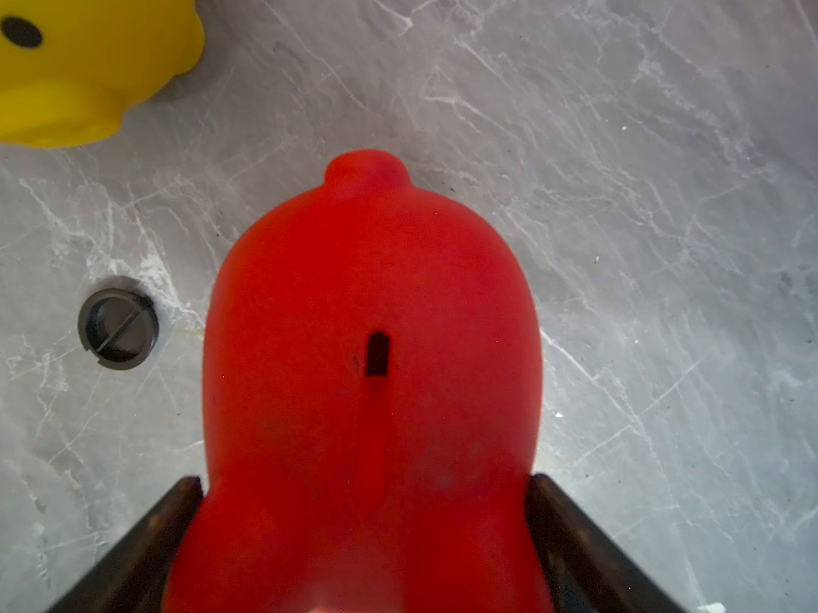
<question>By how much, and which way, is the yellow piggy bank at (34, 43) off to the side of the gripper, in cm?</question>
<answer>8.2 centimetres to the left.</answer>
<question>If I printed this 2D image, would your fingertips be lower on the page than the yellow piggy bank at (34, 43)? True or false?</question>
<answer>True.</answer>
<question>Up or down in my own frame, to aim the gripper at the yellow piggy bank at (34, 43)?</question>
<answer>Up.</answer>
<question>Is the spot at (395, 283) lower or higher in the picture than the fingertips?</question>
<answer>Higher.</answer>
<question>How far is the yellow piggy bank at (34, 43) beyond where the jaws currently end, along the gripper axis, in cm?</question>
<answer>4.5 centimetres.</answer>
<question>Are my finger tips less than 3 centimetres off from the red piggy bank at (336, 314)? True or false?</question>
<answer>False.</answer>
